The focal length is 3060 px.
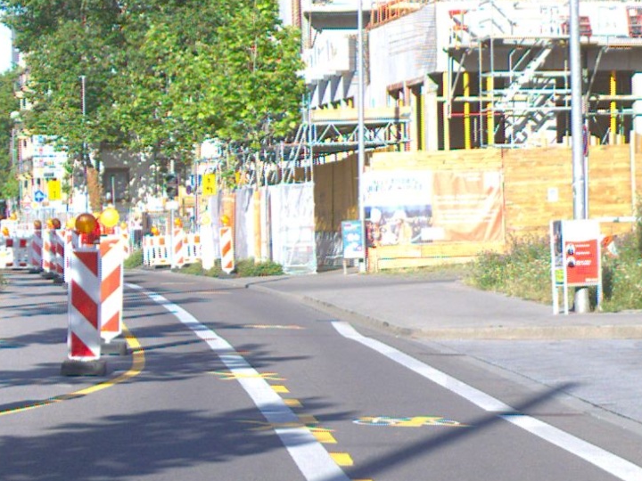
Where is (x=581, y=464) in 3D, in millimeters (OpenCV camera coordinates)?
(1608, 1376, 18849)

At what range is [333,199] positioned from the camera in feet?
252

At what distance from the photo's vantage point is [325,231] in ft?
251

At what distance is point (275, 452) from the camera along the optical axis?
19374 millimetres

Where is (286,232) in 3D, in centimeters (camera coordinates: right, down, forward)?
(-88, -22, 7836)

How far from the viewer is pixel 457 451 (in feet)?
65.4

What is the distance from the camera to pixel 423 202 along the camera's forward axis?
236ft

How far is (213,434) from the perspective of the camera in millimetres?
21073

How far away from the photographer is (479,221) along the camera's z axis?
2832 inches

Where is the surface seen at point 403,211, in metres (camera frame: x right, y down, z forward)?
(1.95, -0.68, 71.90)

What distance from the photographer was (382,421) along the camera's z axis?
22740mm

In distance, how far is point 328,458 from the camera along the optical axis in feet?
62.5
